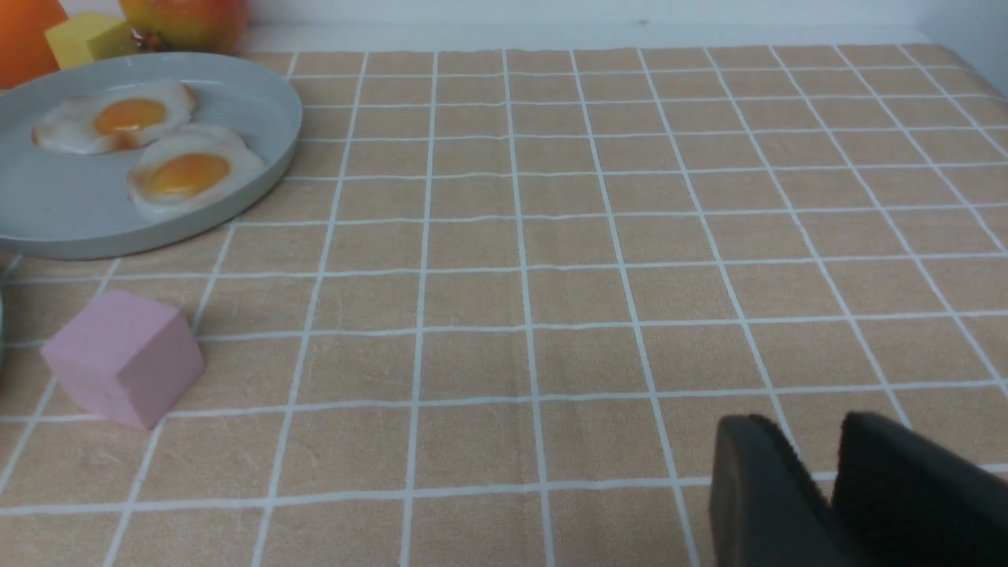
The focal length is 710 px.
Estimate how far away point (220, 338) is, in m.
0.30
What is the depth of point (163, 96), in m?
0.43
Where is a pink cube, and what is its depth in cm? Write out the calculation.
Position in the image: (122, 357)
Endpoints: (78, 404), (180, 311)
Size in the image = √((180 − 78)² + (404 − 311)²) = 138 px
Actual size ≈ 5.2 cm
Distance = focal length × actual size ÷ size in the image = 710 × 5.2 ÷ 138 = 26.8 cm
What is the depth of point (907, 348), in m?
0.31
